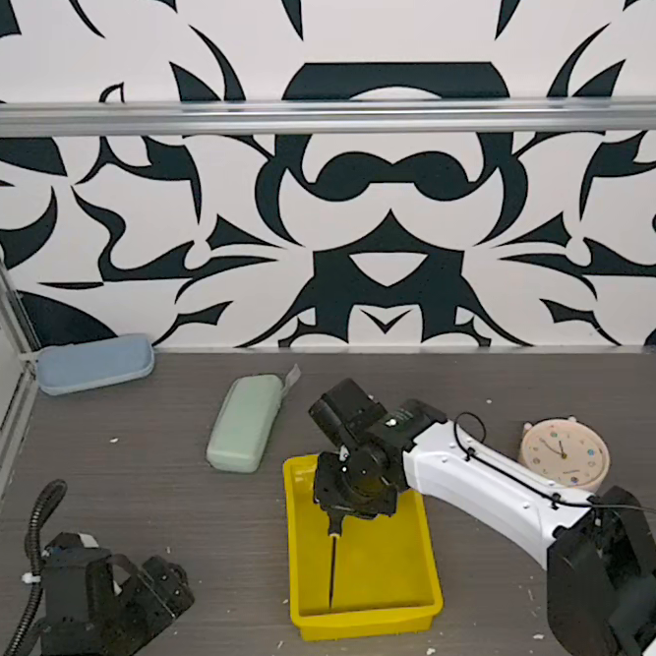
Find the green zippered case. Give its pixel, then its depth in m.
(242, 432), 1.085 m
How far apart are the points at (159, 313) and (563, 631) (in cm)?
85.4
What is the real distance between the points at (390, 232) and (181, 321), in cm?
38.0
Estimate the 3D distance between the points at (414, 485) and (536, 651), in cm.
33.2
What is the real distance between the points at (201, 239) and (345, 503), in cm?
49.6
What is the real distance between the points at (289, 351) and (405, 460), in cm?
60.7
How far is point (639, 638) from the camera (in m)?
0.62
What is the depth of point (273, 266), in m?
1.16
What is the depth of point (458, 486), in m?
0.68
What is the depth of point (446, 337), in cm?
127.0
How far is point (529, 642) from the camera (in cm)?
92.0
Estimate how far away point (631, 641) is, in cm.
60.5
